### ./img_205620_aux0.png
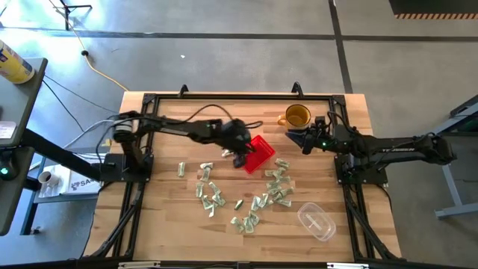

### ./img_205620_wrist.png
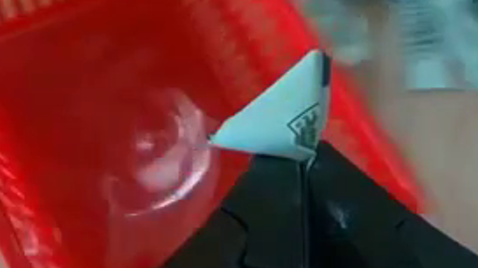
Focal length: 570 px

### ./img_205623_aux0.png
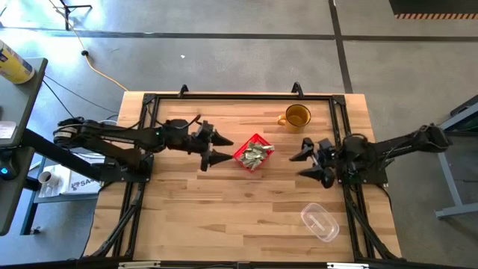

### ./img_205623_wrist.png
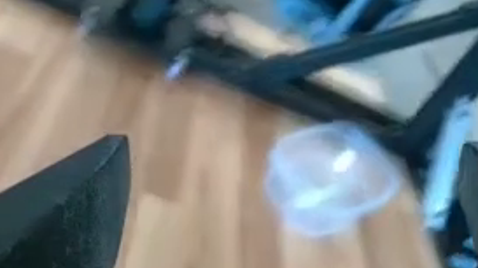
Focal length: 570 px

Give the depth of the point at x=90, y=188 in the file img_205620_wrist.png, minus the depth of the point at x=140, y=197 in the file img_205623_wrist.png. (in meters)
-0.258 meters

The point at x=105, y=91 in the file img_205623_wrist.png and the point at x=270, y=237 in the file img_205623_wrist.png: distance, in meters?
about 0.205 meters

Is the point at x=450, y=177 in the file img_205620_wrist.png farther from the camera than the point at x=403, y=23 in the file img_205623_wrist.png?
no

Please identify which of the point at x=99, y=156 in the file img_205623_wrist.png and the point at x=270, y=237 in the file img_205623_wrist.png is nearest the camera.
the point at x=99, y=156 in the file img_205623_wrist.png

